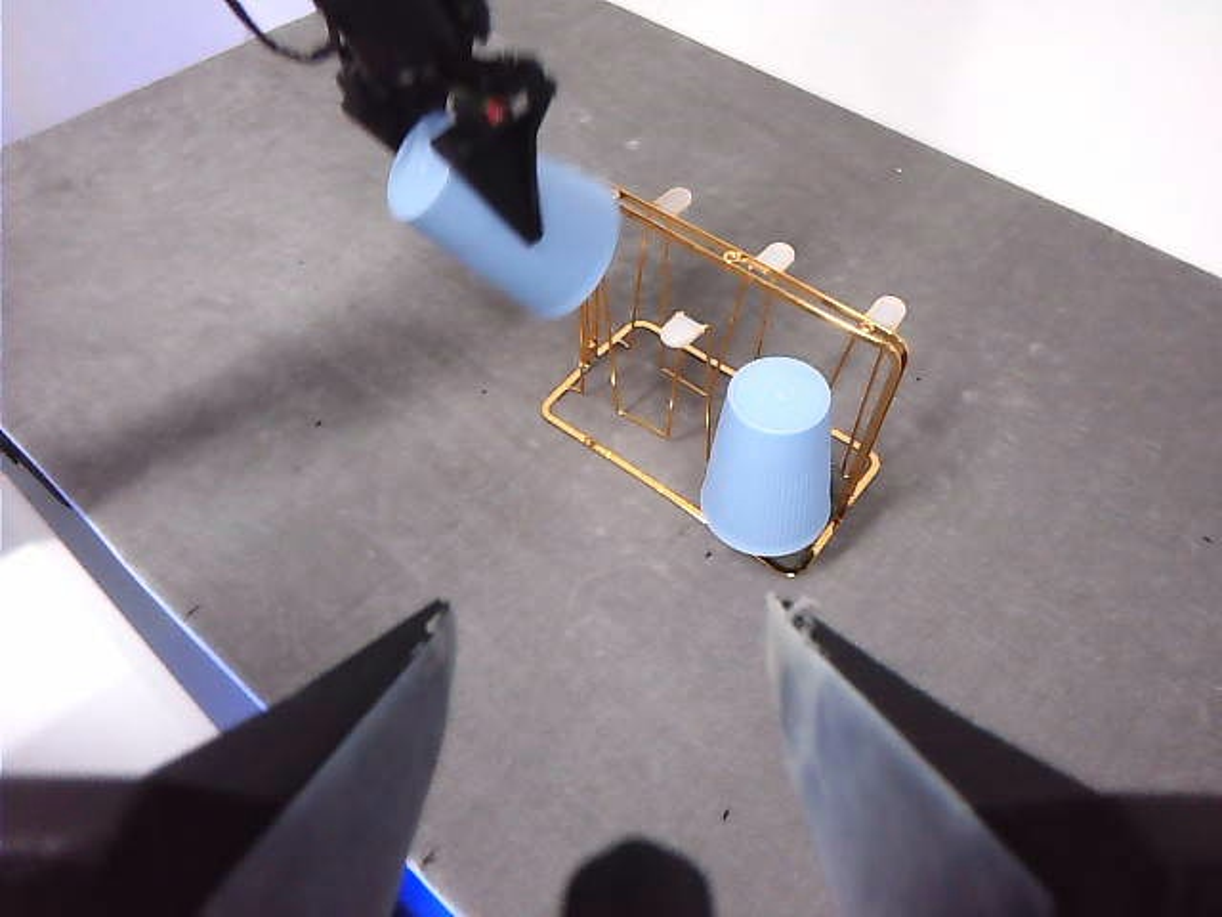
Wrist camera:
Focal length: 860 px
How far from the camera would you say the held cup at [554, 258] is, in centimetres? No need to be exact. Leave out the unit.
47
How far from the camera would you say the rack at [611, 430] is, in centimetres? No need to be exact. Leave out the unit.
63
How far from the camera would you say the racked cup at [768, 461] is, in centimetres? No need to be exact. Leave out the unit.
46
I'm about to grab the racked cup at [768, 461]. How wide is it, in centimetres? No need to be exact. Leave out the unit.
7
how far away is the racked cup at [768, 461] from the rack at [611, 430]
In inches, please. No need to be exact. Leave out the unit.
7
